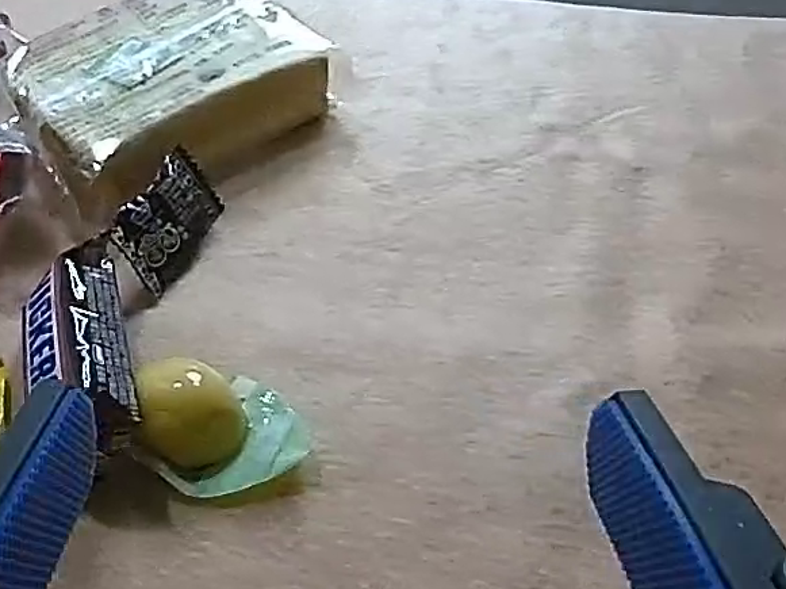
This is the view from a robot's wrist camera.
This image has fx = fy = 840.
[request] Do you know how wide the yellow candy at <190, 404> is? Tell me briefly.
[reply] Around 0.024m across.
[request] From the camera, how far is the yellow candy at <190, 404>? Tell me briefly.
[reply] Roughly 0.186m from the viewpoint.
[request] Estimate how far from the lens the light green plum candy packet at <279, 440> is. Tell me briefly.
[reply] Estimated at 0.193m.
